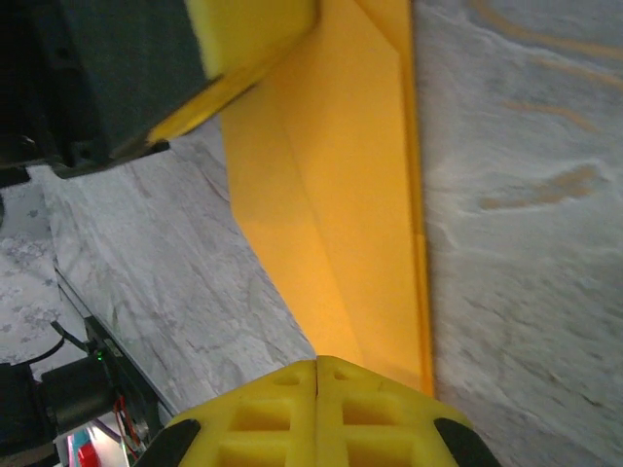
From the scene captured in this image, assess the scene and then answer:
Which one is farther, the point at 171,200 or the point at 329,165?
the point at 171,200

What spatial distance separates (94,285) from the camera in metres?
0.421

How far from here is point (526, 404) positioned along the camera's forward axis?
91mm

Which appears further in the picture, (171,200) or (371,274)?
(171,200)

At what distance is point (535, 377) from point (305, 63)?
0.107m

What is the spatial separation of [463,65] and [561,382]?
0.075 m

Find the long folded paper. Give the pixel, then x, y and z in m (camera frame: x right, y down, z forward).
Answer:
[336,195], at (0.007, -0.012, 0.121)

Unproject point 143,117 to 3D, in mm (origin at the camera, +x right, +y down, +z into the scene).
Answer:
(-44, -30, 97)

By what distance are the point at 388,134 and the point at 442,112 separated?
0.050 feet

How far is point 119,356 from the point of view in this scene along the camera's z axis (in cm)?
38.6

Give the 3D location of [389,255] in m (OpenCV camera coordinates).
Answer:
(0.022, 0.006, 0.110)

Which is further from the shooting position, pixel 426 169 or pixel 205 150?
pixel 205 150

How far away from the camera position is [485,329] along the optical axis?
9.5cm

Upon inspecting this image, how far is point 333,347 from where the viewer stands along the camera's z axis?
0.138 metres

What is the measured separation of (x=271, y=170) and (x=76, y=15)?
73 mm

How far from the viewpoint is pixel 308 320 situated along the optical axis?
0.147 m

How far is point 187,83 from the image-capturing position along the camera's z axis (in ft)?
0.308

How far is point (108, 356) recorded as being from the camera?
0.391 meters
